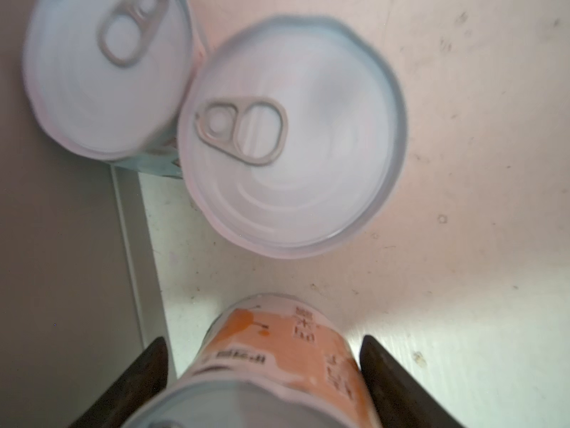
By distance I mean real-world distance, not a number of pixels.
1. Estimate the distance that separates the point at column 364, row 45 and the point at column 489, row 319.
139 mm.
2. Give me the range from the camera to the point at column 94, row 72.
86 mm.
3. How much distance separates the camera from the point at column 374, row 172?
80 mm.
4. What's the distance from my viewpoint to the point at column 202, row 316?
145 mm.
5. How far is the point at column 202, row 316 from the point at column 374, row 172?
126 mm.
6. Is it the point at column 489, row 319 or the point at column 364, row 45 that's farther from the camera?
The point at column 489, row 319.
